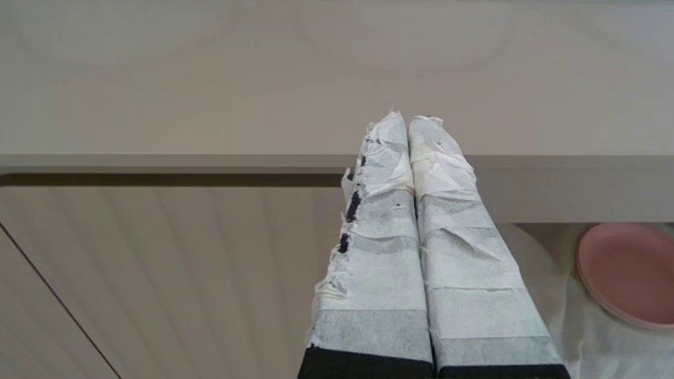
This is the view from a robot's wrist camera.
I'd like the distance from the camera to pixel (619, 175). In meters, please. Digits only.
0.415
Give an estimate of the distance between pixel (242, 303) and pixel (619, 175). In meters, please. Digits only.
0.393
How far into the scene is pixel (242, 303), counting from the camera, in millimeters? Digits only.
556
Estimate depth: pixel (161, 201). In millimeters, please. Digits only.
434
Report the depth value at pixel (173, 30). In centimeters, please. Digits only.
52.5
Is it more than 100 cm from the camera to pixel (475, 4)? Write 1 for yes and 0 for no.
0
